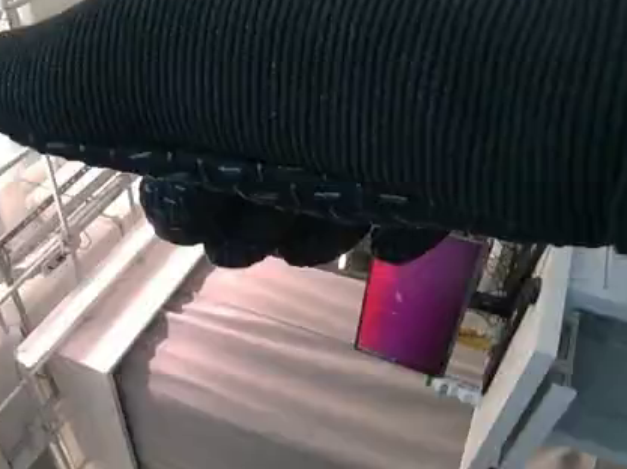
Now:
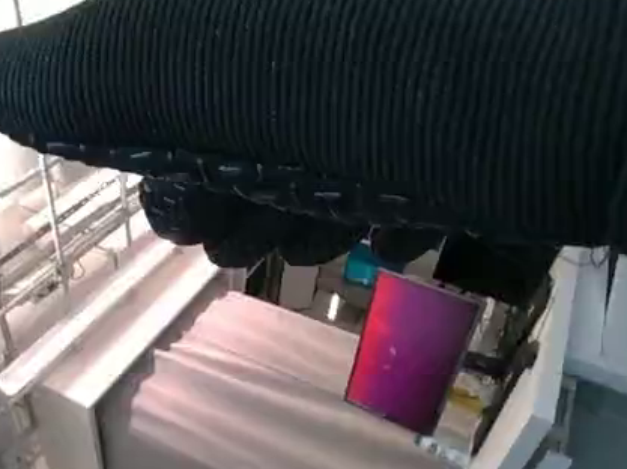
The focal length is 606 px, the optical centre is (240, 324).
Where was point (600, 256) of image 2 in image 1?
hidden
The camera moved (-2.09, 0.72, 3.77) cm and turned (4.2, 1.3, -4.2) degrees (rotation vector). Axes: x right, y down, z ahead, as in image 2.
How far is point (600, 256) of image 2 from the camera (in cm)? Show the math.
Same point in image 1: hidden, so can't triangulate
Depth by eye ≈ 201.8 cm
